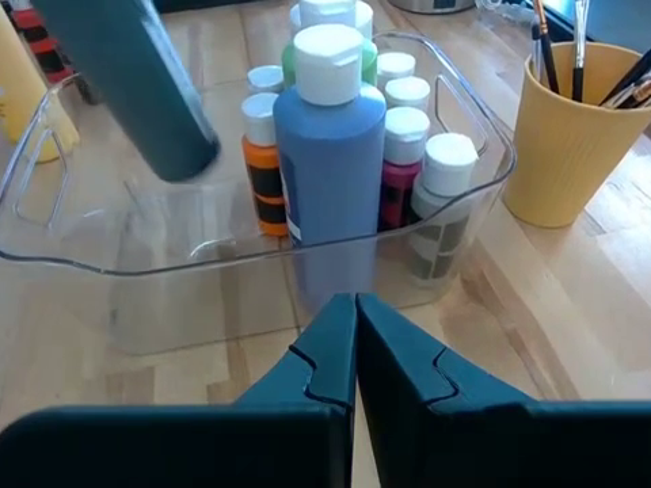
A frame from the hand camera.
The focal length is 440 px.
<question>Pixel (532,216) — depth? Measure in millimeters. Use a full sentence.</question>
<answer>The range from the camera to pixel (532,216) is 320 mm.</answer>
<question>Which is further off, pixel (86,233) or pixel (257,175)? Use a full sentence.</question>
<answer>Of pixel (86,233) and pixel (257,175), the camera is farther from pixel (86,233).</answer>
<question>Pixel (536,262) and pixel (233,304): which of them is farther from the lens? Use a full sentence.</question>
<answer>Measured from the camera, the farther of pixel (536,262) and pixel (233,304) is pixel (536,262).</answer>
